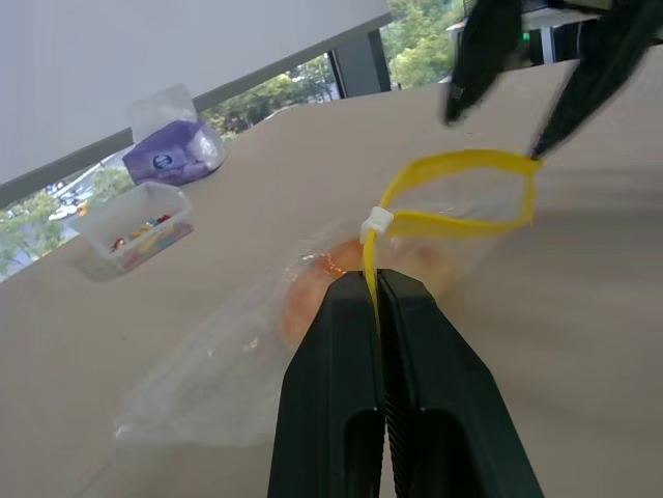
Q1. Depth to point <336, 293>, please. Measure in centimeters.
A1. 8.2 centimeters.

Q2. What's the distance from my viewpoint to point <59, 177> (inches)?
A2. Depth: 26.8 inches.

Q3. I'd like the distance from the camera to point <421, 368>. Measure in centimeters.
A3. Close to 6.2 centimeters.

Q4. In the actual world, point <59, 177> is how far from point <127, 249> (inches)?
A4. It's about 16.9 inches.

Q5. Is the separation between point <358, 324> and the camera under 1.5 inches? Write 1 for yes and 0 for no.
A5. 0

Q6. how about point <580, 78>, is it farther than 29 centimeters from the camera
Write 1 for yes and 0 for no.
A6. 0

